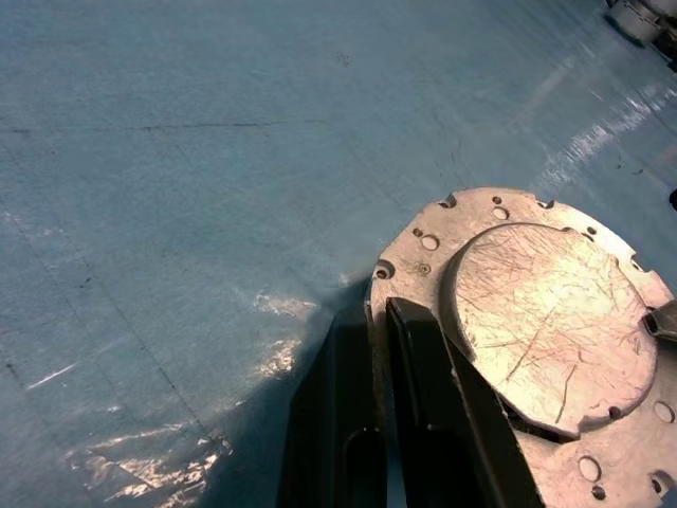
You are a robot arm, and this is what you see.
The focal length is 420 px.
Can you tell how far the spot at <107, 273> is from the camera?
~11.5cm
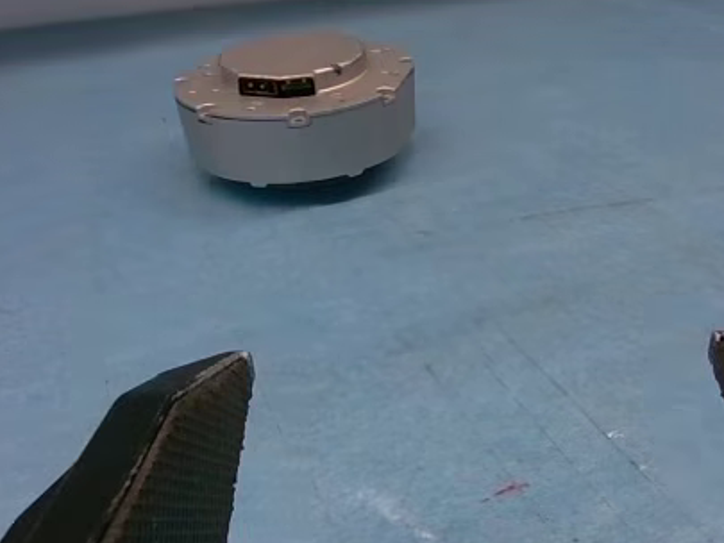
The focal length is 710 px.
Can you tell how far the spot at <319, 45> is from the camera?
~28.3cm
